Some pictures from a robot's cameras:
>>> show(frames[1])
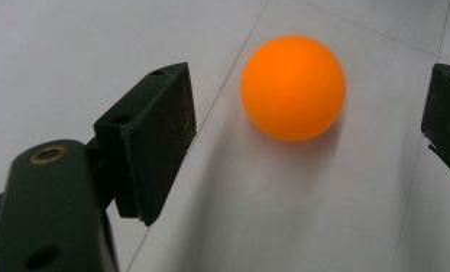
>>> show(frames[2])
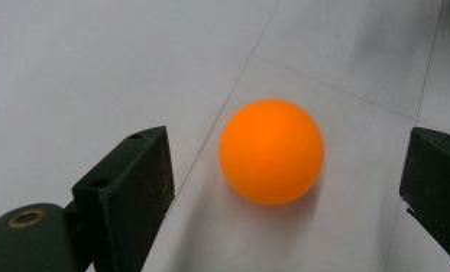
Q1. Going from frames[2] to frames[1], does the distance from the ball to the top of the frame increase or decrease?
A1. decrease

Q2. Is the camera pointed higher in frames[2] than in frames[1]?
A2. yes

